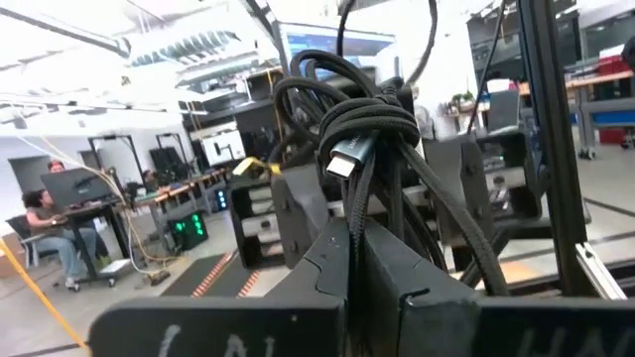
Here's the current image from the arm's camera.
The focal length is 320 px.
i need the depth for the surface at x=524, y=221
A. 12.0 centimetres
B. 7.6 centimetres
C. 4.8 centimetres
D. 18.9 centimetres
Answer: D
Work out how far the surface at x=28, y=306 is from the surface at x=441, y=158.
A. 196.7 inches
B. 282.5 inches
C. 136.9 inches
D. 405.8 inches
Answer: A
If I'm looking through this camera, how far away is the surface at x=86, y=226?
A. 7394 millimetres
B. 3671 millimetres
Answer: B
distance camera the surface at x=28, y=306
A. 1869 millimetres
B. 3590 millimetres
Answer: B
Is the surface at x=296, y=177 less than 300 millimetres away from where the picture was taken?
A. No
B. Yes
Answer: B
